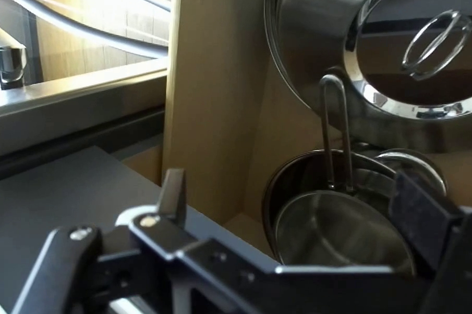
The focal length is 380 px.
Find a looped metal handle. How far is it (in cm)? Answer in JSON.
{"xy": [461, 22], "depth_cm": 33.6}
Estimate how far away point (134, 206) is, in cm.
32.7
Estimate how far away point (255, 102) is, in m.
0.563
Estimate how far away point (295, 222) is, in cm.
49.3
